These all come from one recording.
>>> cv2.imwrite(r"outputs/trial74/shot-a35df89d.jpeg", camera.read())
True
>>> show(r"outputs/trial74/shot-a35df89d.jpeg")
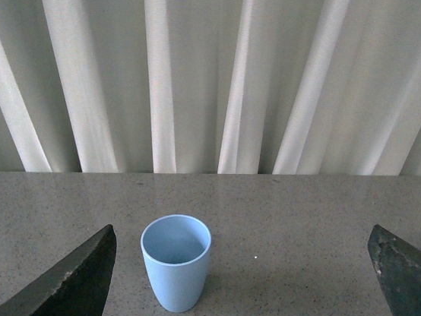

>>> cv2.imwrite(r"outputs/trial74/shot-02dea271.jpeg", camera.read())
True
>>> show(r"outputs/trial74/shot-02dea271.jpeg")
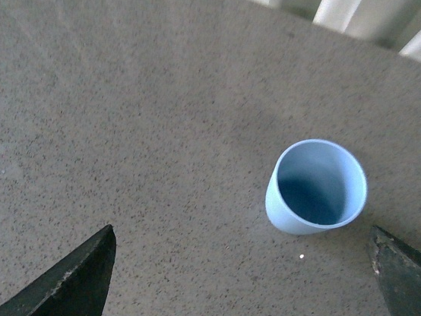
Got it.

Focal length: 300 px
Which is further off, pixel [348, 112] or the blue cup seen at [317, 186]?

pixel [348, 112]

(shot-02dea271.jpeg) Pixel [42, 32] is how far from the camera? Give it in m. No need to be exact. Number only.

0.46

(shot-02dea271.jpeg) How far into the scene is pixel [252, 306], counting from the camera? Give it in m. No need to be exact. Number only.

0.30

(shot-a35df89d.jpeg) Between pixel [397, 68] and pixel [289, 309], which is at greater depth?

pixel [397, 68]

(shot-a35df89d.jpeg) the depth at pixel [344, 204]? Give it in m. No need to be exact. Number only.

0.56

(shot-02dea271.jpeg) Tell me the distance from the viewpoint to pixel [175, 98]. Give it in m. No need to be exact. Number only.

0.40

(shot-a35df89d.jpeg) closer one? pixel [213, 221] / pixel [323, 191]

pixel [213, 221]

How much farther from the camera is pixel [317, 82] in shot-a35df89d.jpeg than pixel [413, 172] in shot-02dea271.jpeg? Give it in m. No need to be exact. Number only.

0.15

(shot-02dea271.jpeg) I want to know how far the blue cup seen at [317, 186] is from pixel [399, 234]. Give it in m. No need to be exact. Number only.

0.11

